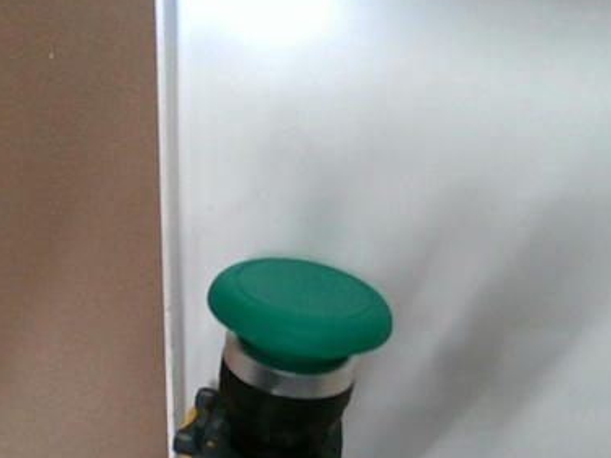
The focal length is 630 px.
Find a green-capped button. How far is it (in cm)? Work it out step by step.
Position in the image: (301, 315)
Opposite edges: (216, 315), (390, 315)
Apparent size = 390 - 216 = 174 px
Real size: about 3.6 cm
Distance from the camera = focal length * real size / apparent size = 630 * 3.6 / 174 = 13.0 cm
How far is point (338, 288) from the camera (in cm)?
14.2
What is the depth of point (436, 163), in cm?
16.8
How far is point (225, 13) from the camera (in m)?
0.16
